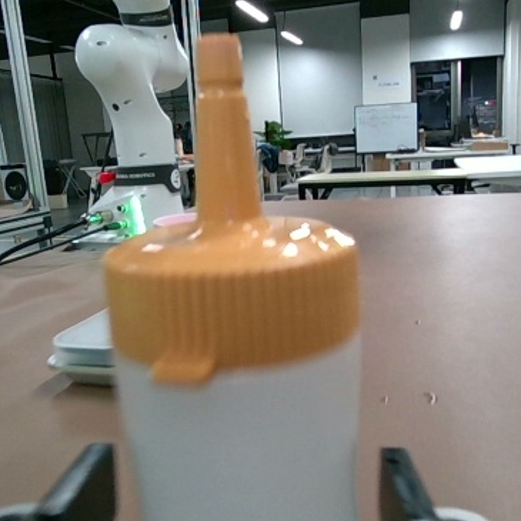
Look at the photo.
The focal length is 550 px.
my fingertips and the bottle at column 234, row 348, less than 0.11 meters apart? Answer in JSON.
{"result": true}
